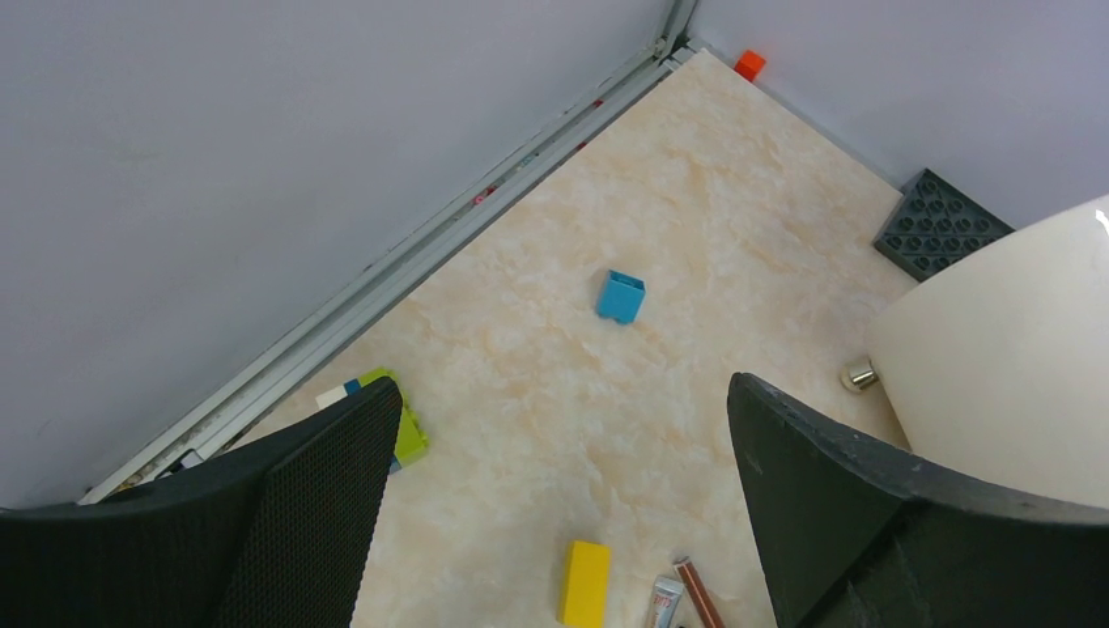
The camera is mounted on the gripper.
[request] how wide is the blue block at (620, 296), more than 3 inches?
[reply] no
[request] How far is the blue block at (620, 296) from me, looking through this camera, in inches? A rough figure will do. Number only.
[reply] 18
